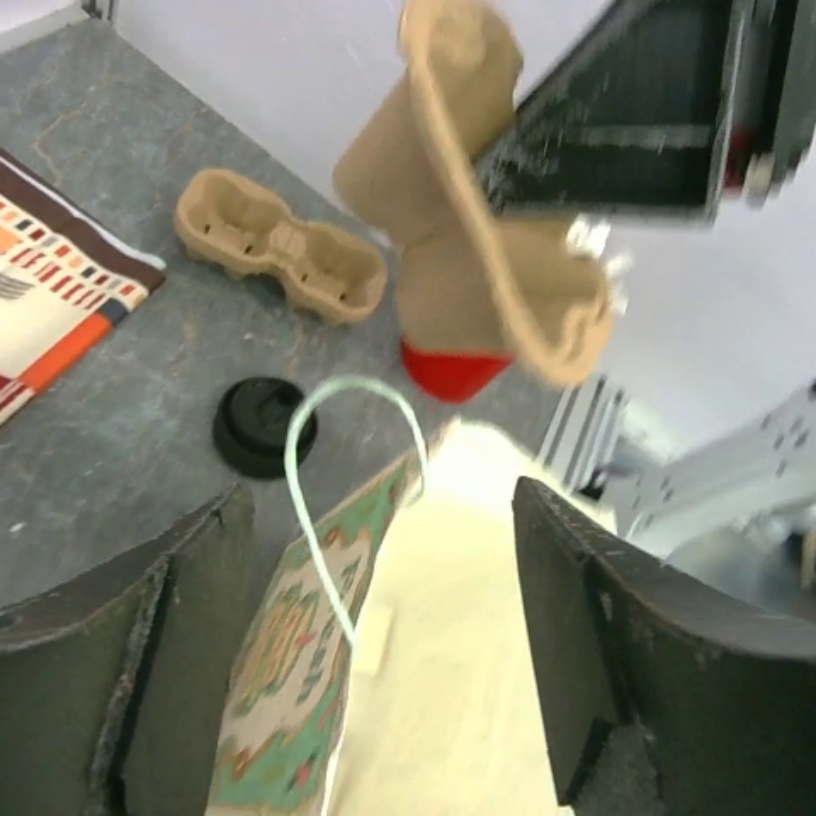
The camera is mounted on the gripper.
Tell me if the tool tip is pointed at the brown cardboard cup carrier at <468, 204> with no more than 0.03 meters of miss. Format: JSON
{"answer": false}

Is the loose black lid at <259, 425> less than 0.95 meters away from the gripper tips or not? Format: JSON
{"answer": true}

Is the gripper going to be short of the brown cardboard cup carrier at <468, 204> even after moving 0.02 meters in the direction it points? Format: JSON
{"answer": true}

